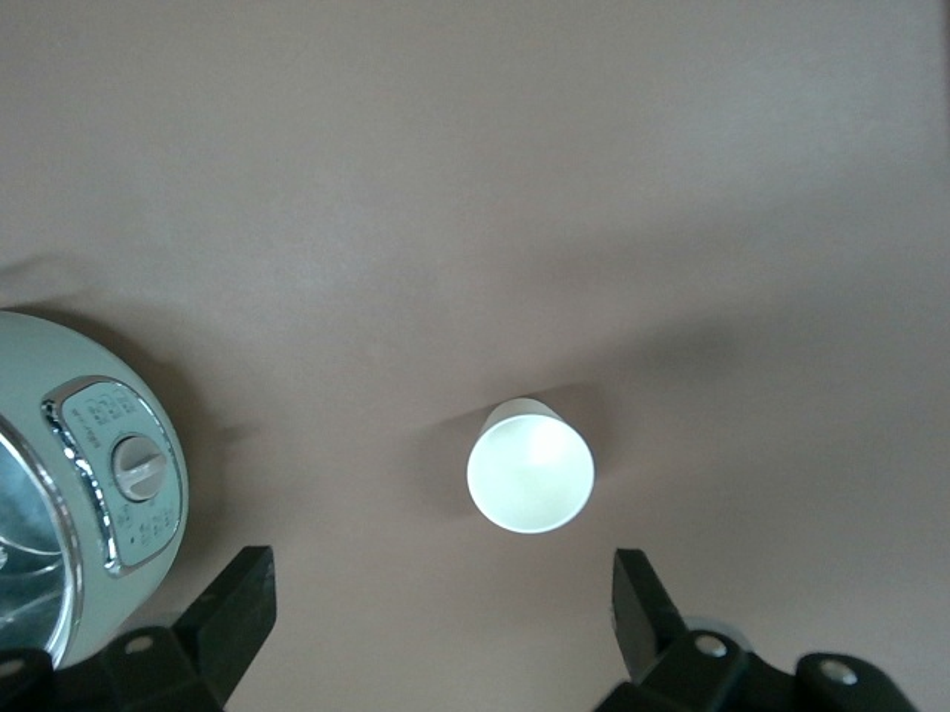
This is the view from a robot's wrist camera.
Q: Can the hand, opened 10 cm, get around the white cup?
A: Yes
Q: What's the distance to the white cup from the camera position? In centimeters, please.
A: 35.4
